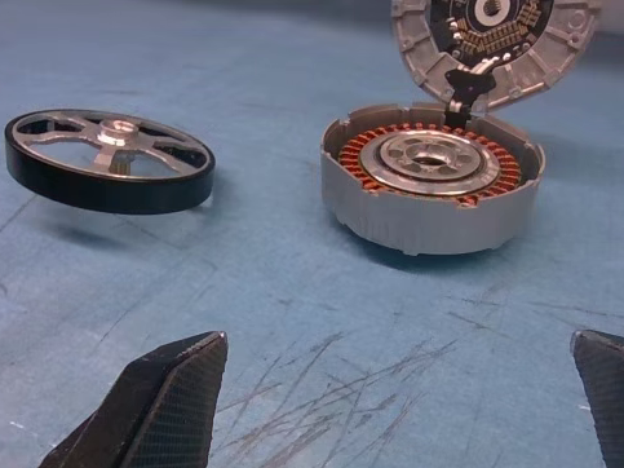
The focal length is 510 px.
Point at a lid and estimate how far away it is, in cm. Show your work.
Location: (483, 43)
Endpoints: (399, 45), (585, 45)
Size in the image = 585 - 399 = 186 px
Actual size ≈ 9.1 cm
Distance from the camera = focal length · actual size / size in the image = 510 · 9.1 / 186 = 25.0 cm
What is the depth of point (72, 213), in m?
0.242
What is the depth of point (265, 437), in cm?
15.7
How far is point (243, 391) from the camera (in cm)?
17.0
